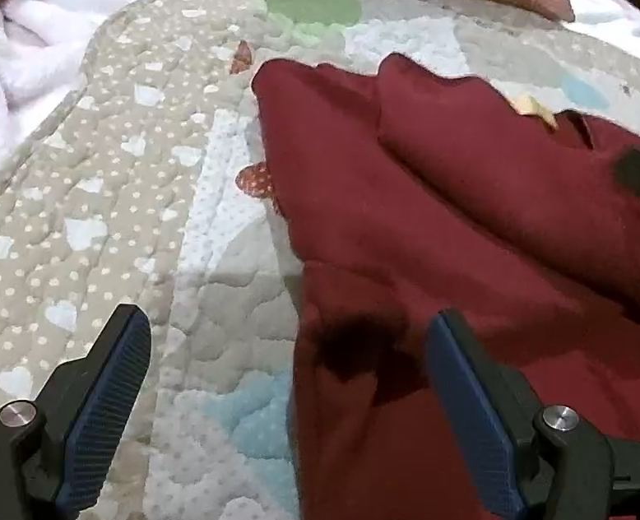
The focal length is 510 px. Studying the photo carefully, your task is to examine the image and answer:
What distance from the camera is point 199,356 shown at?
0.176 meters

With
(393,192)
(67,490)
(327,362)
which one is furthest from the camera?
(393,192)

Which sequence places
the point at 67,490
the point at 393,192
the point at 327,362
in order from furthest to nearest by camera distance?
the point at 393,192 → the point at 327,362 → the point at 67,490

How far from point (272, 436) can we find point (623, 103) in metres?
0.457

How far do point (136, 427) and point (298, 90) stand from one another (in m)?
0.168

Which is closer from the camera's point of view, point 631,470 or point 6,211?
point 631,470

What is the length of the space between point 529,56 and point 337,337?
366mm

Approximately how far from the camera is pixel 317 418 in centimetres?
16.0

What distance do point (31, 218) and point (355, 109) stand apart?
159 mm

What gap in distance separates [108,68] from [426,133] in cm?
17.5

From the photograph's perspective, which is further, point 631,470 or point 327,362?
point 327,362

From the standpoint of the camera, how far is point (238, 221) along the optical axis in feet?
0.715

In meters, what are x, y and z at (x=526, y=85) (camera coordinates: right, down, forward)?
(0.171, -0.137, 0.369)

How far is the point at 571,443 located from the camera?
7.2cm

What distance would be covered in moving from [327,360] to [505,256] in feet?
0.310

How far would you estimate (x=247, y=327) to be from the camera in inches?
7.41

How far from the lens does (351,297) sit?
0.170 metres

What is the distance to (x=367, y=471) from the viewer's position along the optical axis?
155 millimetres

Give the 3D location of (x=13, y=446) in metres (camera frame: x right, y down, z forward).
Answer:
(-0.048, 0.032, 0.066)

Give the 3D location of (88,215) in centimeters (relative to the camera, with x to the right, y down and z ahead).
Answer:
(-9.6, -1.7, 19.4)

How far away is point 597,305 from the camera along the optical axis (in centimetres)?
21.2

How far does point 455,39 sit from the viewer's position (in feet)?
1.239
